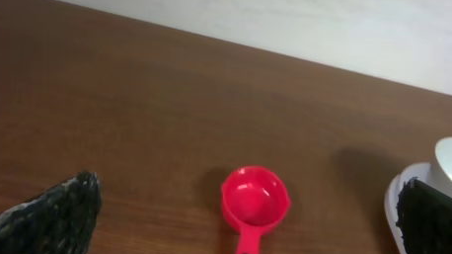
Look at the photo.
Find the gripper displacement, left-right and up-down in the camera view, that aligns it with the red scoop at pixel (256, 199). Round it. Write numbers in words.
zero centimetres right, then sixteen centimetres down
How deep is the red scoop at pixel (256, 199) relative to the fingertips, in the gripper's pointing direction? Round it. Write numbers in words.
fifteen centimetres
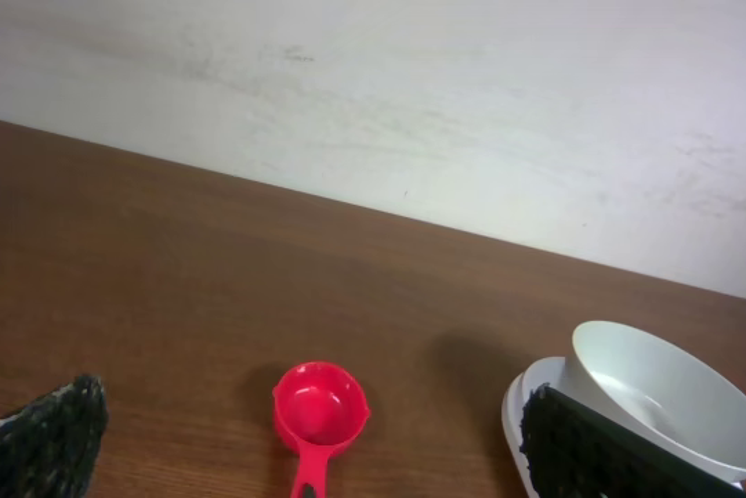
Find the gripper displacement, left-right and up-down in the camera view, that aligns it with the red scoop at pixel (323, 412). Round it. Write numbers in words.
zero centimetres right, then sixteen centimetres down
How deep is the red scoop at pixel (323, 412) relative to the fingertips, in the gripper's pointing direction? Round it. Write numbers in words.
fifteen centimetres
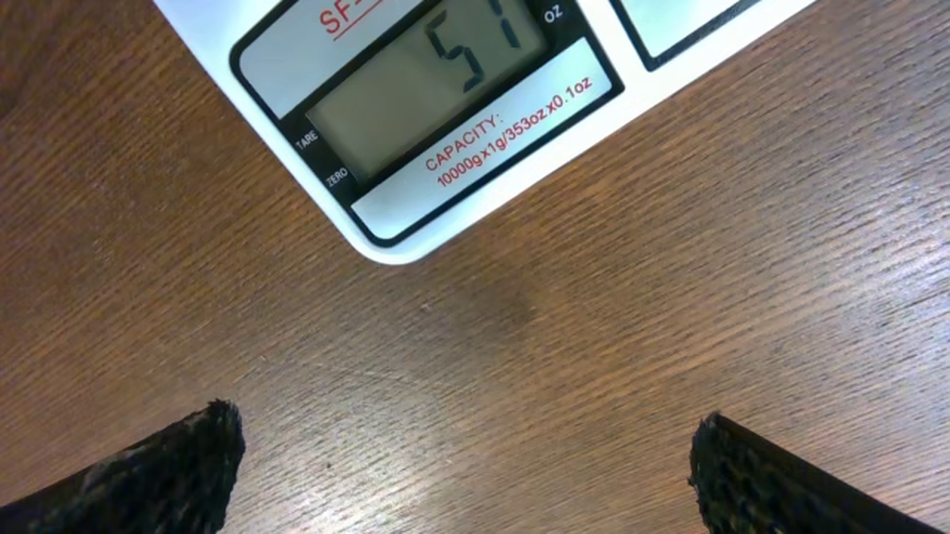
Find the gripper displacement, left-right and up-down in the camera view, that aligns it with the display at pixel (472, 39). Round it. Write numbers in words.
zero centimetres right, then seven centimetres up
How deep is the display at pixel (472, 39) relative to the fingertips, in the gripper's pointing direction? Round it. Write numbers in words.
four centimetres
